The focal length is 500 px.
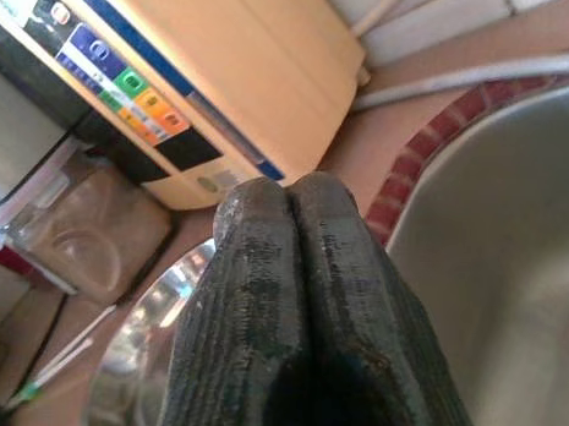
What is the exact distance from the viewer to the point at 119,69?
1.083 feet

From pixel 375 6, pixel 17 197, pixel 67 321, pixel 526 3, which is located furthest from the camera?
pixel 67 321

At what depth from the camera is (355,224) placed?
0.255ft

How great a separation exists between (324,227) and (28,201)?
0.43 metres

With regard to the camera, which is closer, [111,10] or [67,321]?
[111,10]

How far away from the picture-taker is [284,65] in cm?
34.3

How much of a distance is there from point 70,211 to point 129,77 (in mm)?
172

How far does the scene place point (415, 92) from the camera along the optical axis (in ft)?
1.17

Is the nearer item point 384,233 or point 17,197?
point 384,233

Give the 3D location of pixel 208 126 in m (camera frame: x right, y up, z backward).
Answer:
(-0.054, 0.061, -0.339)

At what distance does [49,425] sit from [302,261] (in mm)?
453

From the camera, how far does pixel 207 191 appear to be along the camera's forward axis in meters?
0.42

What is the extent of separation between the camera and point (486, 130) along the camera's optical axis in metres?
0.31

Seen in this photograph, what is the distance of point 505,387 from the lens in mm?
339

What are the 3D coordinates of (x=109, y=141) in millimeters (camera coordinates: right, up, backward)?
(-163, 66, -440)

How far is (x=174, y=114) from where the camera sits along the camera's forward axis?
1.130ft

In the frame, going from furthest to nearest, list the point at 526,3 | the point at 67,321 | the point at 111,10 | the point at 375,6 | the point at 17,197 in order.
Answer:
the point at 67,321
the point at 17,197
the point at 375,6
the point at 526,3
the point at 111,10

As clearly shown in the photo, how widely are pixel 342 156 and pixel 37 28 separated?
0.806 ft

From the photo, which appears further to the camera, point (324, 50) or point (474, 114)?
point (324, 50)

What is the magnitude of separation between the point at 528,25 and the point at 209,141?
231mm

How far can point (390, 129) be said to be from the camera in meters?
0.36

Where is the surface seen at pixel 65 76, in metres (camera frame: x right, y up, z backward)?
(-0.175, 0.108, -0.372)

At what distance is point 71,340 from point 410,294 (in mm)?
538
